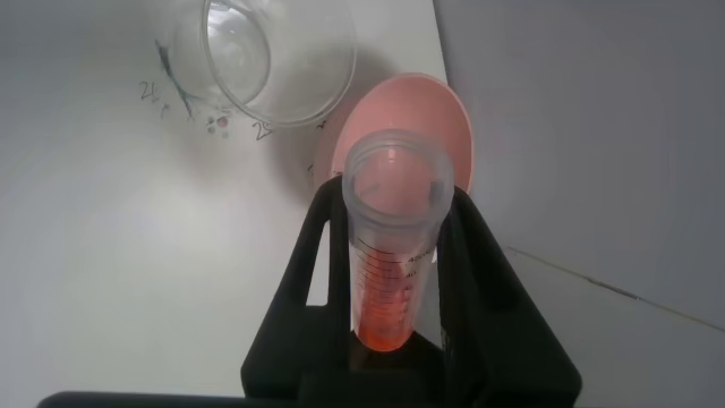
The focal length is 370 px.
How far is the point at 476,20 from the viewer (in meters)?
0.330

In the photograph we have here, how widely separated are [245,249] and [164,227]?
0.064m

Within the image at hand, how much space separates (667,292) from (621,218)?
0.079 meters

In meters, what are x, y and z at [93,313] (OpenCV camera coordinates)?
(-0.180, 0.071, 0.246)

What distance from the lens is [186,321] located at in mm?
285

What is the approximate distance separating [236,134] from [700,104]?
0.316 meters

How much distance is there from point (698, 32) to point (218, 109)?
1.018 ft

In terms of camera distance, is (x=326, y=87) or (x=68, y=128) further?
(x=326, y=87)

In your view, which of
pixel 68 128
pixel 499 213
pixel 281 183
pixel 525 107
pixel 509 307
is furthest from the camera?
pixel 499 213

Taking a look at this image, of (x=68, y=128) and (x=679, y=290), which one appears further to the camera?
(x=679, y=290)

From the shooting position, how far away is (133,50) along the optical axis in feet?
0.733

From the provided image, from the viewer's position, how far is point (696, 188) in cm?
26.4

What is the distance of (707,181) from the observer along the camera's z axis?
256mm

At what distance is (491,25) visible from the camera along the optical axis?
12.67 inches

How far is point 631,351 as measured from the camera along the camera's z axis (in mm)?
383

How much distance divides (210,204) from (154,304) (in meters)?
0.083

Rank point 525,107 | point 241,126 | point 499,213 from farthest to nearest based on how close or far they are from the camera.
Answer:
point 499,213
point 525,107
point 241,126

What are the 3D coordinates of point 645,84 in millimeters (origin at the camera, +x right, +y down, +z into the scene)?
(200, -87, 255)

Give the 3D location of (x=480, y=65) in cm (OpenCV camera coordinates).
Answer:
(11.6, -13.7, 35.0)

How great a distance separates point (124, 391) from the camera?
270mm

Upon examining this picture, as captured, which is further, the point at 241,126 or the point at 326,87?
the point at 326,87

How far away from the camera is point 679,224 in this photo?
0.936 ft

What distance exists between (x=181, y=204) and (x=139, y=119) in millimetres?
63
